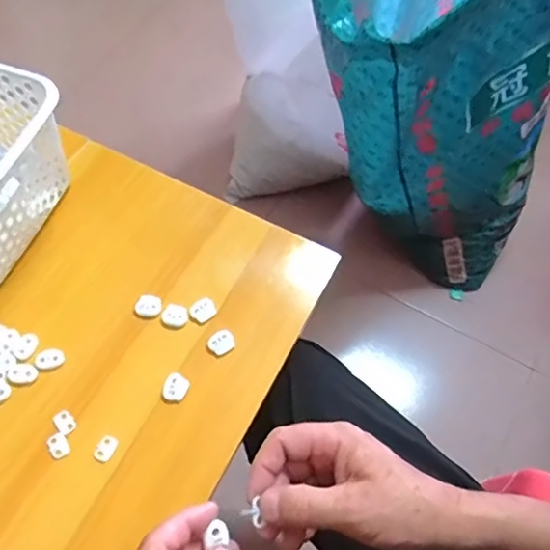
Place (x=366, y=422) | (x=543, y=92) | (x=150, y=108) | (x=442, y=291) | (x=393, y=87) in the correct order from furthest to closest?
(x=150, y=108) > (x=442, y=291) > (x=543, y=92) > (x=393, y=87) > (x=366, y=422)

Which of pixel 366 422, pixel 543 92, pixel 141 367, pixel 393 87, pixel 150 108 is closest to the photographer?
pixel 141 367

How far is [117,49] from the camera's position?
5.931ft

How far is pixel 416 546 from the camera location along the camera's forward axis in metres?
0.320

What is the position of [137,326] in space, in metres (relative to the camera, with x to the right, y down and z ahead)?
(-0.122, 0.046, 0.478)

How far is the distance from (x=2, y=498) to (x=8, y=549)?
3.6 cm

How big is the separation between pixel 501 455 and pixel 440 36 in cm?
86.8

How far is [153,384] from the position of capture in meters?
0.468

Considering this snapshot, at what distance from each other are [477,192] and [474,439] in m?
0.545

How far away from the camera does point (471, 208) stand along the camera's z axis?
949 mm

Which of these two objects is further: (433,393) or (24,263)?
(433,393)

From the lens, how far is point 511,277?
3.527 ft

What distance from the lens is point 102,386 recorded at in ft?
1.500

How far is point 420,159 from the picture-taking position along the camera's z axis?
0.846 m

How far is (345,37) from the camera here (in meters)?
0.659

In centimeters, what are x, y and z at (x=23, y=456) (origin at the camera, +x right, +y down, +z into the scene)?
(-19.7, 14.2, 42.2)

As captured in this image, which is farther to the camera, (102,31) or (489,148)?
(102,31)

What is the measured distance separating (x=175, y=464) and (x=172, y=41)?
1.596 metres

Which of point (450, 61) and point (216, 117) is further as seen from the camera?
point (216, 117)

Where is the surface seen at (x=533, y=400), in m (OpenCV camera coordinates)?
(0.487, 0.238, 1.017)

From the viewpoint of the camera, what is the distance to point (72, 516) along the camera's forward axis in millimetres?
414

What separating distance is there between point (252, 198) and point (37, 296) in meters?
0.709

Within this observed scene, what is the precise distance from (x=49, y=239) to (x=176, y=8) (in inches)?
55.65
